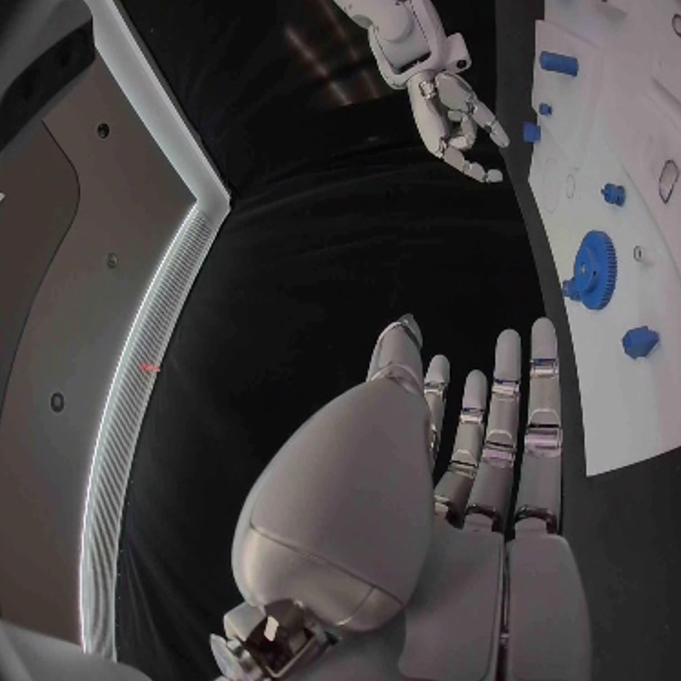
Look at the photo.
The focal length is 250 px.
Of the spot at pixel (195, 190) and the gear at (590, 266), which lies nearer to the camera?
gear at (590, 266)

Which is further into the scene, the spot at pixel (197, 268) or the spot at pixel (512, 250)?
spot at pixel (197, 268)

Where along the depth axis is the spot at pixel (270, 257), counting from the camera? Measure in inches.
42.6

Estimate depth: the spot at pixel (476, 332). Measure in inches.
22.8

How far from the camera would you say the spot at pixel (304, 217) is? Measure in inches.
43.1

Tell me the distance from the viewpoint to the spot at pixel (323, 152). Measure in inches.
48.3

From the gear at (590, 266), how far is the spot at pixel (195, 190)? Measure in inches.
69.2

